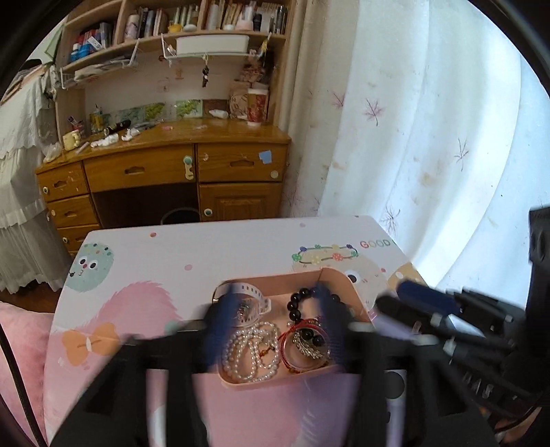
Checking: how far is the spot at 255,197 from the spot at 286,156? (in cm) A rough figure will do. ~20cm
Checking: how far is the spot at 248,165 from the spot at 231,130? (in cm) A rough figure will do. ~18cm
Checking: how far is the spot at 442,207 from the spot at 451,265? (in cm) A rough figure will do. ~11cm
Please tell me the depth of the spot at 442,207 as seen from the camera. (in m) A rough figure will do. ~0.29m
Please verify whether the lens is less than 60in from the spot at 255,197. yes
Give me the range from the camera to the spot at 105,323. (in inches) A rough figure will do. ~8in
